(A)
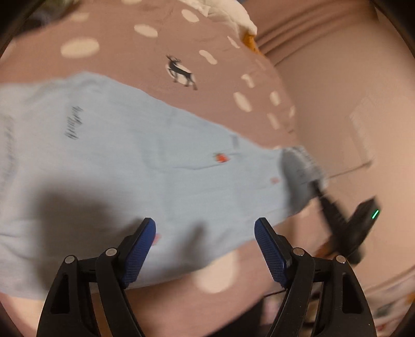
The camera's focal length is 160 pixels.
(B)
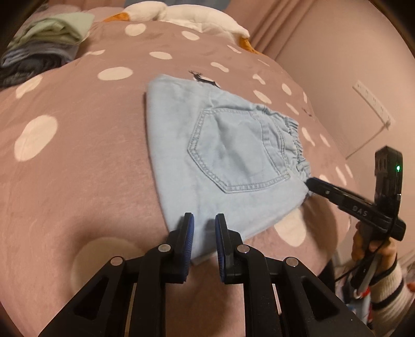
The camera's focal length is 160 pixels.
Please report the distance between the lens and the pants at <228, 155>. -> 15.2 cm
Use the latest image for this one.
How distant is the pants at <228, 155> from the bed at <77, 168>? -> 14.2 cm
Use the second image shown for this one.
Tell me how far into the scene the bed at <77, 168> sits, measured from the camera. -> 10.6 cm
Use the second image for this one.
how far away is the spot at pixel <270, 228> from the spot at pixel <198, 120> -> 13.6 cm
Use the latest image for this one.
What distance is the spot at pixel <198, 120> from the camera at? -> 14.7 cm
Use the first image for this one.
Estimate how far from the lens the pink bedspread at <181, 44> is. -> 30.6 cm
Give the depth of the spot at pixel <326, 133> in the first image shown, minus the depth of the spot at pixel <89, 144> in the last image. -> 79.1 cm
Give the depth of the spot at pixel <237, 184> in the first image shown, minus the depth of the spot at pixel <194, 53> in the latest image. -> -16.5 cm
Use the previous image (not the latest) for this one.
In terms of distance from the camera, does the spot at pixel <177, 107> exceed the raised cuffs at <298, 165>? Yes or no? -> no
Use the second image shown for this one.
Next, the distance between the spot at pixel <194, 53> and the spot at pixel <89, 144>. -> 47.2 cm
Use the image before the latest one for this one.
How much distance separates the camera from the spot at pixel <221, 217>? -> 19.5 cm
